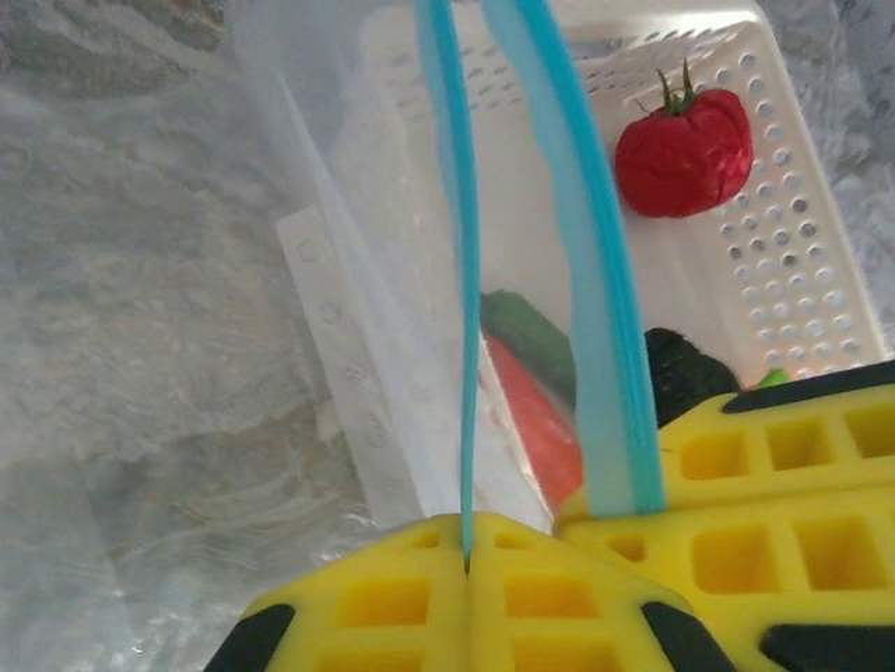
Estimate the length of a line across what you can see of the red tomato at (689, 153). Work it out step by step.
True size ≈ 7.1 cm
Opposite edges: (635, 121), (745, 186)
Size in pixels = √((745 − 635)² + (186 − 121)²) = 128 px
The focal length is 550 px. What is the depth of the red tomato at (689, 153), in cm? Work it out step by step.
Depth = focal length × true size / size in pixels = 550 × 7.1 / 128 = 30.5 cm
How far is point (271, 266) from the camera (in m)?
0.239
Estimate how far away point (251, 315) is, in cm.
23.2
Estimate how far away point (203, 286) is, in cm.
22.5
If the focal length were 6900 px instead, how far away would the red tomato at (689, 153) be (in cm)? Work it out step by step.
Depth = focal length × true size / size in pixels = 6900 × 7.1 / 128 = 382.7 cm
